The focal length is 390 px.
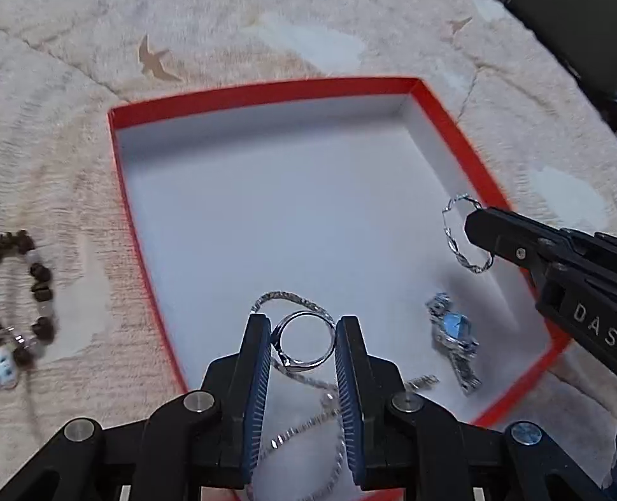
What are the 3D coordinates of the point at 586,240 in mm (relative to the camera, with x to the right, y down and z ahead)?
(136, -3, 157)

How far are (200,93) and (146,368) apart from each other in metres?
0.135

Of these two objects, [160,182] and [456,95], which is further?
[456,95]

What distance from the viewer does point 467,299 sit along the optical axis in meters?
0.223

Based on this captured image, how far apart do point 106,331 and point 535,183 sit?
316 millimetres

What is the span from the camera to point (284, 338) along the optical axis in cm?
18.3

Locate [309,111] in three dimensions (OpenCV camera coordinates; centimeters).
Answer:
(0.1, -8.4, 22.9)

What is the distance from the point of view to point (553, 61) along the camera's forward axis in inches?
16.09

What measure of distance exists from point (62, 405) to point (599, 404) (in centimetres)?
31.8

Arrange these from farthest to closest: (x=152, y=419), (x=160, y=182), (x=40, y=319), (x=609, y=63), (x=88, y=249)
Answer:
(x=609, y=63)
(x=160, y=182)
(x=88, y=249)
(x=40, y=319)
(x=152, y=419)

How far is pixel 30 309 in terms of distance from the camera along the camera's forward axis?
0.481 ft

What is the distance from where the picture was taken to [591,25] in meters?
0.674

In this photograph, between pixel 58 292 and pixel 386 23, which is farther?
pixel 386 23

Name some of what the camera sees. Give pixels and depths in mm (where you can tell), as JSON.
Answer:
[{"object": "silver chain", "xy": [294, 437]}, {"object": "beaded bracelet", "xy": [7, 312]}, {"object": "small silver ring", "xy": [307, 339]}, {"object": "blue-faced watch", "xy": [451, 338], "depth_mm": 200}]

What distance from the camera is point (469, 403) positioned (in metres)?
0.194

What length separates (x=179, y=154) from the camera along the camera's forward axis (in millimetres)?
203

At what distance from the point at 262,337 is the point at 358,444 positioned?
43 mm

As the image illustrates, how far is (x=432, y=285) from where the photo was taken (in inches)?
8.69
